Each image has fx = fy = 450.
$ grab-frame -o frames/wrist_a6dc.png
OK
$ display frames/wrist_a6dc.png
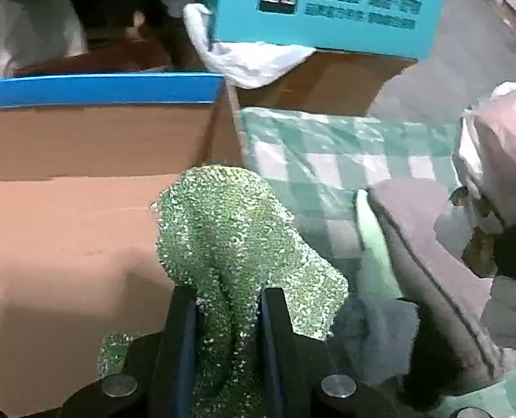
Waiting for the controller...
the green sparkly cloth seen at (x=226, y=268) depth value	120 mm
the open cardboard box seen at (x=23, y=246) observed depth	303 mm
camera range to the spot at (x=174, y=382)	79 mm
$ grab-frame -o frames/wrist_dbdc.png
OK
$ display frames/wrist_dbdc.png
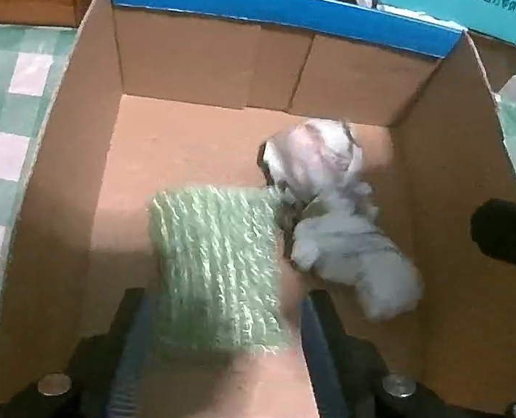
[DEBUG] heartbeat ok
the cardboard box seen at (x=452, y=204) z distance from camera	259 mm
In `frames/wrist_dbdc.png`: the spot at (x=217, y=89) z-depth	308 mm
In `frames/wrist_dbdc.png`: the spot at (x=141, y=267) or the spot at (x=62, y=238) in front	the spot at (x=62, y=238)
